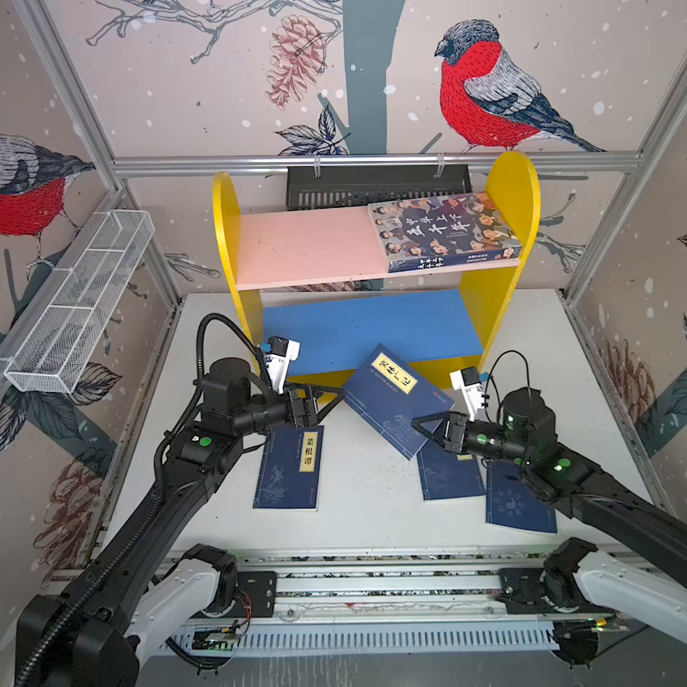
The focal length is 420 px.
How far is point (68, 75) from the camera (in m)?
0.789
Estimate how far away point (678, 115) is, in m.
0.850
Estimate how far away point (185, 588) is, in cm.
57.0
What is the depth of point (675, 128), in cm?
86.4
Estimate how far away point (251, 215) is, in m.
0.802
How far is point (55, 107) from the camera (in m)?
0.800
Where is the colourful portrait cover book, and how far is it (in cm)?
(452, 230), 73.4 cm
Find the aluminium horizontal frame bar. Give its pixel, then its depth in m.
(388, 165), 0.958 m
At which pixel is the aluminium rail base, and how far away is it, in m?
(372, 600), 0.744 m
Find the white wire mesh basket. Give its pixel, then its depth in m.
(56, 351), 0.715 m
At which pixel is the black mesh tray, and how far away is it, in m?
(335, 187), 0.962 m
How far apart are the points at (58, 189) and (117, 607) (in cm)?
76.3
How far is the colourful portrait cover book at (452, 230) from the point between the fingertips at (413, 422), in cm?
34.9
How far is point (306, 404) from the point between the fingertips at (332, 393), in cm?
10.0
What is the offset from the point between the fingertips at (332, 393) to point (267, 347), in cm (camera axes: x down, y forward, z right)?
-8.2, -5.8, -10.4
